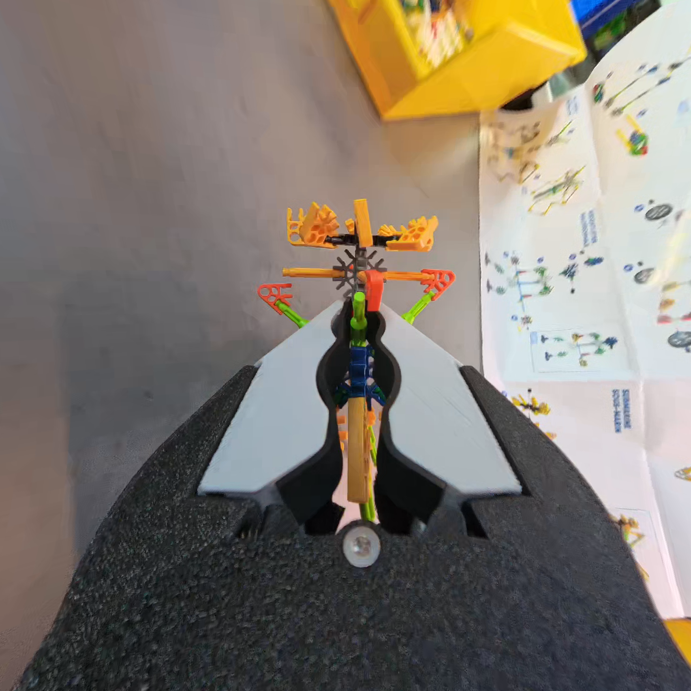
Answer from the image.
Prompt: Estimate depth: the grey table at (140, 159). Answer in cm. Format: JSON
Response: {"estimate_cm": 15.1}

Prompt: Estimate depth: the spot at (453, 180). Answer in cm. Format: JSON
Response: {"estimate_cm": 32.5}

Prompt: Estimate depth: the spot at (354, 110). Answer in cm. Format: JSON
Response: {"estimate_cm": 24.7}

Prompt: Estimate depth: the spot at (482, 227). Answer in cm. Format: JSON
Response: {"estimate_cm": 34.7}

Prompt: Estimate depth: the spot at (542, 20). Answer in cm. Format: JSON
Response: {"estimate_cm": 35.1}

